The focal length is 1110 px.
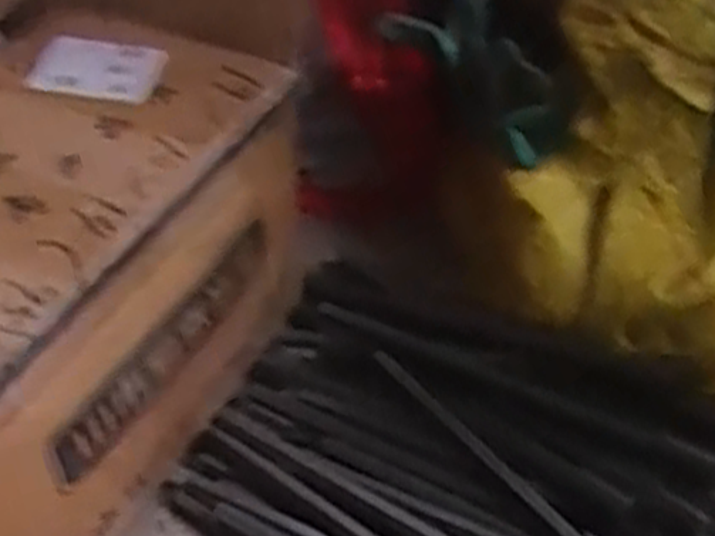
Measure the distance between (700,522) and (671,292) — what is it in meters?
0.129

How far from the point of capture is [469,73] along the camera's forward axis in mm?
684

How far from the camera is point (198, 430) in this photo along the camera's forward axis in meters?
0.600

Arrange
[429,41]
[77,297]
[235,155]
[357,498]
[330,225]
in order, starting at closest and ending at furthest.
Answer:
[77,297] → [235,155] → [357,498] → [429,41] → [330,225]

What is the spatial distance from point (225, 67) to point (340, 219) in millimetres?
225

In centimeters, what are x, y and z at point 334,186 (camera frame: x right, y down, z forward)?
(-1.6, -5.7, 77.6)

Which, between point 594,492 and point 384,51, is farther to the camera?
point 384,51

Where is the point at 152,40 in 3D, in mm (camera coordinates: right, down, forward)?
(-108, -120, 590)

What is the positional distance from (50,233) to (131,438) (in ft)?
0.333

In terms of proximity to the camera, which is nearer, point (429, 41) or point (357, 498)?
point (357, 498)

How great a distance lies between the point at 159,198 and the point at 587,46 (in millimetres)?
260

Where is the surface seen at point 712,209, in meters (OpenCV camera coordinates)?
(0.214, -0.035, 0.661)

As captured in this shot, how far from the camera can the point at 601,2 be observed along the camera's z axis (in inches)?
25.75

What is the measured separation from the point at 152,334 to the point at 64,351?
5.5 cm

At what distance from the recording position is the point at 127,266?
48.5cm

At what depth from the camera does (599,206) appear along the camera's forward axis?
629mm

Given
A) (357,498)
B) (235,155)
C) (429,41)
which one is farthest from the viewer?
(429,41)

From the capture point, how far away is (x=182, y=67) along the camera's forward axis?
57.6 centimetres

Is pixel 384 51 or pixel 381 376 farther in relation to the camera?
pixel 384 51

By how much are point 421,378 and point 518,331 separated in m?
0.062

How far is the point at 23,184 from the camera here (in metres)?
0.518

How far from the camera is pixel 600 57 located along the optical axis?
620 millimetres

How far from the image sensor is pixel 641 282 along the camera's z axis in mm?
615
